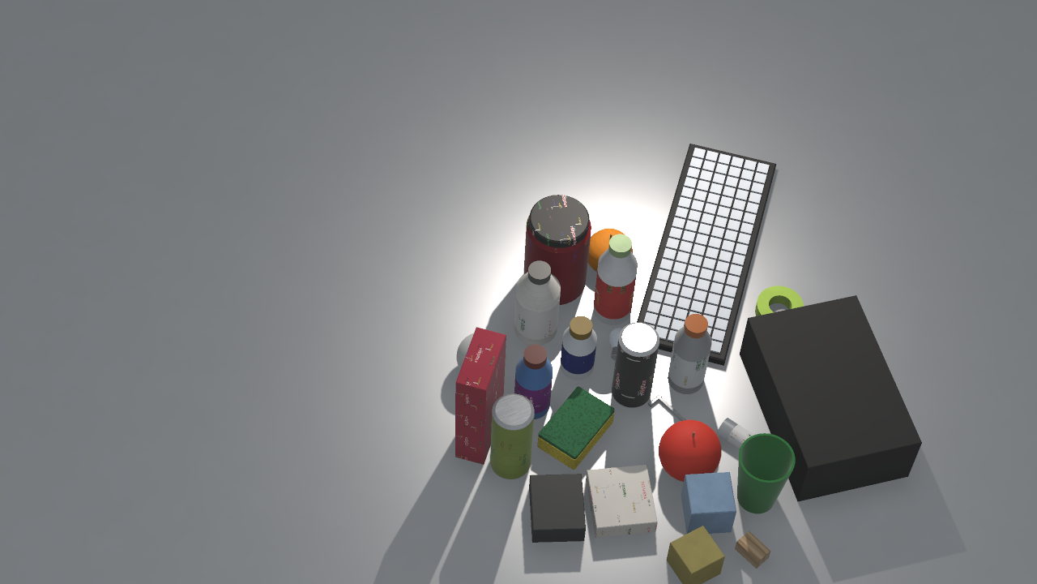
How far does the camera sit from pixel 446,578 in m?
About 2.36 meters.
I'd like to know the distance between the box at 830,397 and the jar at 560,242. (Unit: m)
Roughly 0.41 meters.
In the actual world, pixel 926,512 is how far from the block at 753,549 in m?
Just about 0.24 meters.
